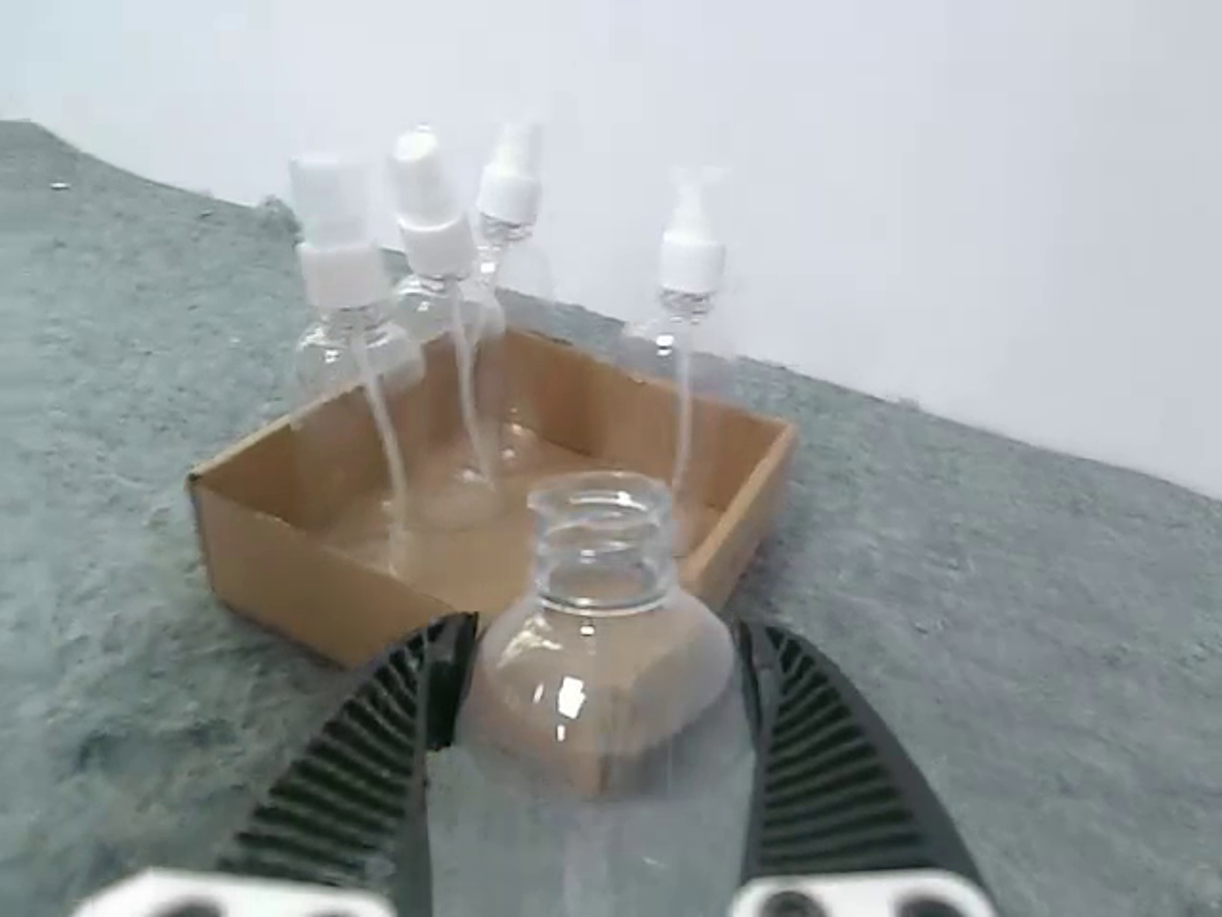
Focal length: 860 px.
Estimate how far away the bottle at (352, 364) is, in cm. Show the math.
Actual size ≈ 4.3 cm
Edge pixels: (294, 364), (422, 364)
Apparent size = 422 − 294 = 128 px
Distance = focal length × actual size ÷ apparent size = 860 × 4.3 ÷ 128 = 28.9 cm
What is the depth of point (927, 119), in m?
0.392
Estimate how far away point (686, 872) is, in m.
0.112
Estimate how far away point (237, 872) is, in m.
0.079
